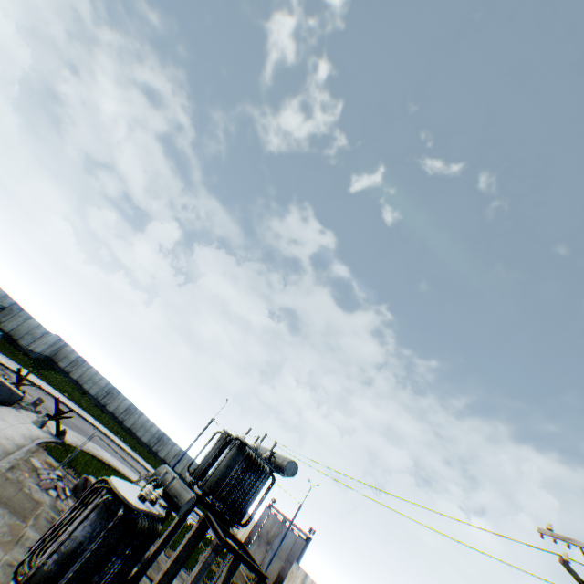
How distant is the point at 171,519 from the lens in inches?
896

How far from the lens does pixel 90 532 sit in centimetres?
795

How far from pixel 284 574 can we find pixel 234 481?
26566mm

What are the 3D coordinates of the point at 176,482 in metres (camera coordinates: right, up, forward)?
(-4.33, -7.14, 10.96)

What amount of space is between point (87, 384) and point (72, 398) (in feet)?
38.4

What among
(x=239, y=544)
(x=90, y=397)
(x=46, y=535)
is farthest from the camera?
(x=90, y=397)

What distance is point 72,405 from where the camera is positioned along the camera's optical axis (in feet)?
103

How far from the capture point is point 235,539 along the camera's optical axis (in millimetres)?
12047

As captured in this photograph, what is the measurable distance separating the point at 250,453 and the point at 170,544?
1100 centimetres

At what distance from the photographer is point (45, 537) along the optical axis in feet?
25.6

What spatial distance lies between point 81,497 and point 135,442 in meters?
43.1

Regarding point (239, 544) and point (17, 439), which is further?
point (17, 439)

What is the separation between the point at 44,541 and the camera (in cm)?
779

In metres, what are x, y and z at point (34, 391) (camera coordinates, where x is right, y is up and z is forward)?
(-22.35, -8.66, 25.31)

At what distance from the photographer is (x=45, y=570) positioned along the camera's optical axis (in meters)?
7.46

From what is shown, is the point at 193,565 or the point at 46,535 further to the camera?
the point at 193,565

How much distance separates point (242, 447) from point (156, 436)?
41.6m

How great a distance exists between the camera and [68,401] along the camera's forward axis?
31594 mm

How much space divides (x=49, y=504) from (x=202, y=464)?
635 cm

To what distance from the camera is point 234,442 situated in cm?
1476

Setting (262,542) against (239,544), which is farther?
(262,542)

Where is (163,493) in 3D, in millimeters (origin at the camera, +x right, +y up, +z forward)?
(-4706, -7386, 10719)

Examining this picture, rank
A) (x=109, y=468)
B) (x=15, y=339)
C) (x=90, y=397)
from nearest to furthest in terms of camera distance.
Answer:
(x=109, y=468)
(x=15, y=339)
(x=90, y=397)
